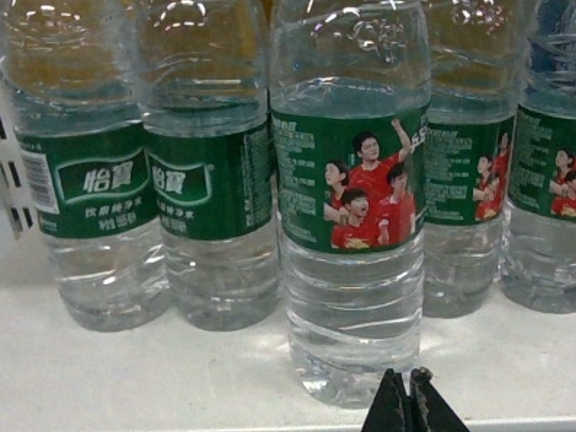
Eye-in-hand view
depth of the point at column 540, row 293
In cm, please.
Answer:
It's roughly 32.2 cm from the lens.
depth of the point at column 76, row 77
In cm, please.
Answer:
It's roughly 28.0 cm from the lens.
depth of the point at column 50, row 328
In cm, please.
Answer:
It's roughly 34.5 cm from the lens.
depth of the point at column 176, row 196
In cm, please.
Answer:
It's roughly 29.3 cm from the lens.
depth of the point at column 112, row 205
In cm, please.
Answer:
It's roughly 30.3 cm from the lens.
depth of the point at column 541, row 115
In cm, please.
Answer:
It's roughly 28.5 cm from the lens.
